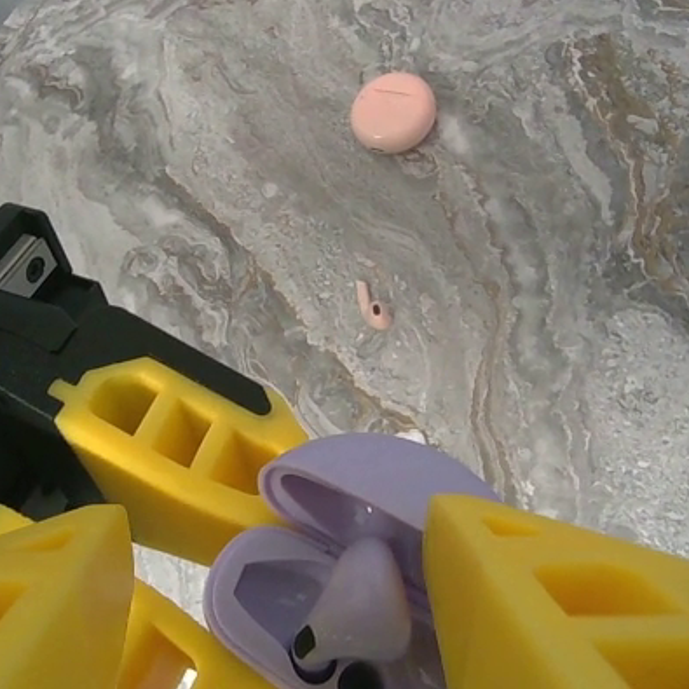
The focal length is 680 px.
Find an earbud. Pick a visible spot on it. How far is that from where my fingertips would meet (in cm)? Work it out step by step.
Where the fingertips would meet: pixel (276, 530), depth ≈ 9.3 cm
Earbud: pixel (358, 620), depth ≈ 9.9 cm
Ahead = object depth - fingertip depth = 9.9 - 9.3 = 0.6 cm
Right of the fingertips ≈ 1.2 cm
Down from the fingertips ≈ 1.6 cm
Distance = sqrt(ahead^2 + right^2 + down^2) = sqrt(0.6^2 + 1.2^2 + 1.6^2) = 2.1 cm
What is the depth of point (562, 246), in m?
0.341
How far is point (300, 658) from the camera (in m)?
0.098
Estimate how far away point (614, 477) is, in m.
0.295
